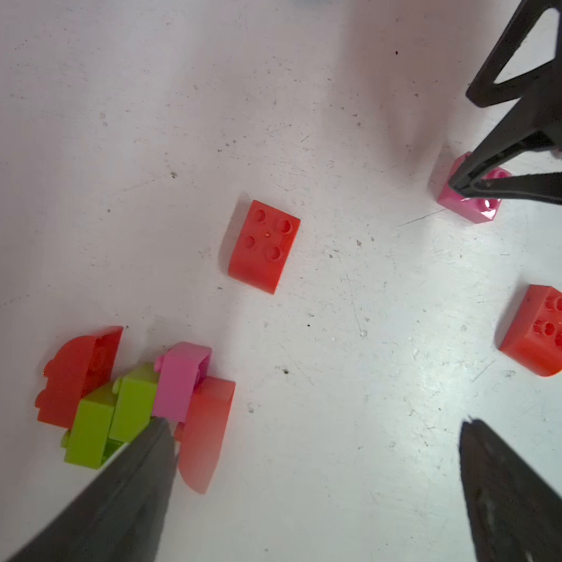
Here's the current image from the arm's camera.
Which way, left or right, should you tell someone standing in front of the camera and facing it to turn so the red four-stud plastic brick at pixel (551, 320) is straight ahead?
left

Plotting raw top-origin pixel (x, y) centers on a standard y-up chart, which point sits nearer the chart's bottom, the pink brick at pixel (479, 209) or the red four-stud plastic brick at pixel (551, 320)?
the pink brick

